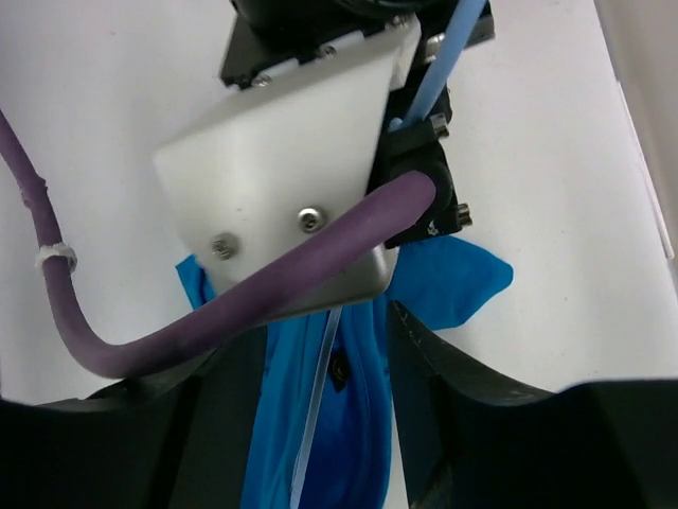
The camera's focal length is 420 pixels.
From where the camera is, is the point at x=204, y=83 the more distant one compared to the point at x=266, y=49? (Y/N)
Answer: Y
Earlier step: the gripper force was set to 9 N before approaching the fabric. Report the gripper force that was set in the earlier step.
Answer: The gripper force was set to 9 N.
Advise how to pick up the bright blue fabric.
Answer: Pinch a fold and lift gently
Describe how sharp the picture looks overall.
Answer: Slightly soft and grainy
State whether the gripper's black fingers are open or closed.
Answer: Open
